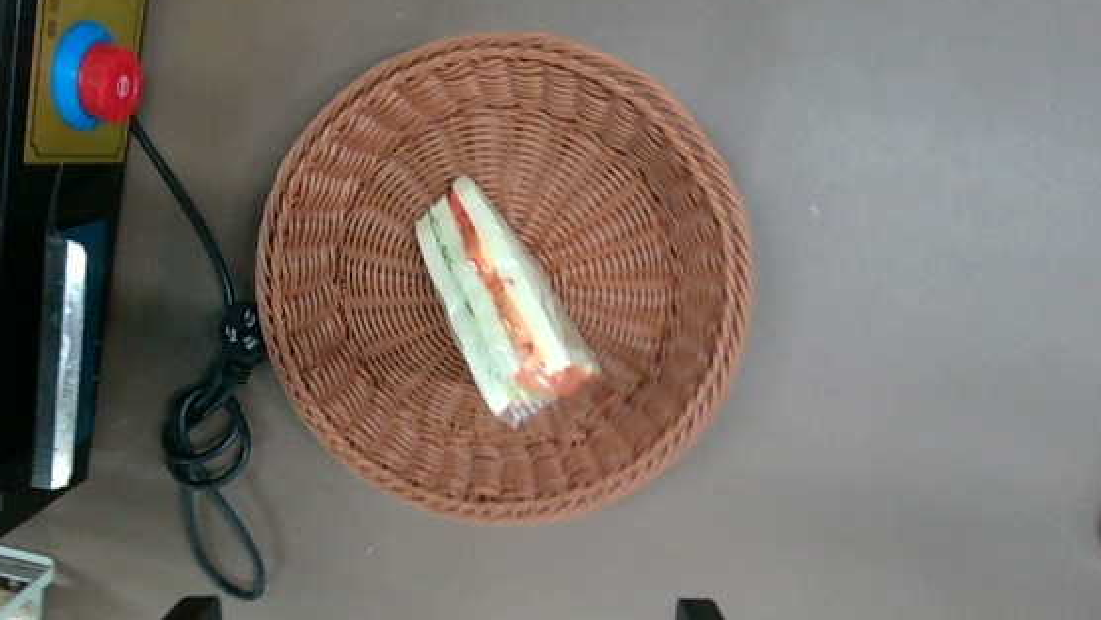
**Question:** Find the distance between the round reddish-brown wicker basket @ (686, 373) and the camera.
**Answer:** Approximately 18.7 in.

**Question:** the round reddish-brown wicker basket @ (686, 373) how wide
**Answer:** Approximately 11.5 in.

